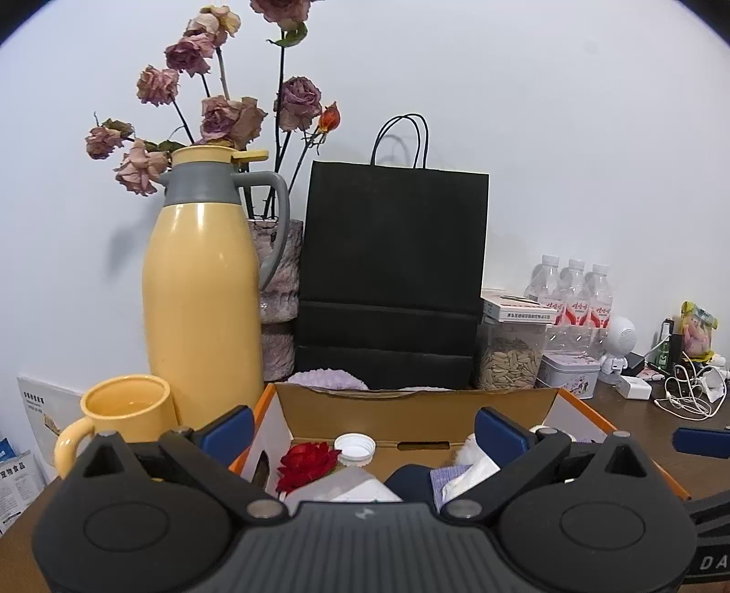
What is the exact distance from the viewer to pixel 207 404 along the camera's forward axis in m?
0.315

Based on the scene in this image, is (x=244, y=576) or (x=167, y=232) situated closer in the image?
(x=244, y=576)

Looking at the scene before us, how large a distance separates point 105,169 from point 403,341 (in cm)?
70.6

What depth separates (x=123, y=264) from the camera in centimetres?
55.2

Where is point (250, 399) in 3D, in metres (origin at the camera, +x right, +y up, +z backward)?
(-0.127, -0.077, -0.355)

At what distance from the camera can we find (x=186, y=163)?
0.919 ft

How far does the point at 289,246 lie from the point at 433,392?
277 mm

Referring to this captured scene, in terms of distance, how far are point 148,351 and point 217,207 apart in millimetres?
170

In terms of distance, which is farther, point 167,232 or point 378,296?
point 378,296

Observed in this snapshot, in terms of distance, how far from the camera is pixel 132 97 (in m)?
0.458

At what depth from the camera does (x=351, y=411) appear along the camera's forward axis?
0.338 meters

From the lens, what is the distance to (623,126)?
474 mm

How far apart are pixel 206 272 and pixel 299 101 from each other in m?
0.222

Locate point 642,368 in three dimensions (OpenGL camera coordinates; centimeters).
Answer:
(60.4, -8.4, -55.3)

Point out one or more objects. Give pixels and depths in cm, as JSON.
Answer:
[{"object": "white bottle cap", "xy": [355, 449], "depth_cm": 31.6}, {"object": "cardboard box", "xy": [418, 404], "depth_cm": 33.9}, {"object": "red flower", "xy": [308, 461], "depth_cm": 24.3}]

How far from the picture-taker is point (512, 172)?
0.516m

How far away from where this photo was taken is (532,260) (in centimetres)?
55.6

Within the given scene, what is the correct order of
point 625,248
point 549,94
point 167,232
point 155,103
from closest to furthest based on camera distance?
1. point 167,232
2. point 155,103
3. point 549,94
4. point 625,248
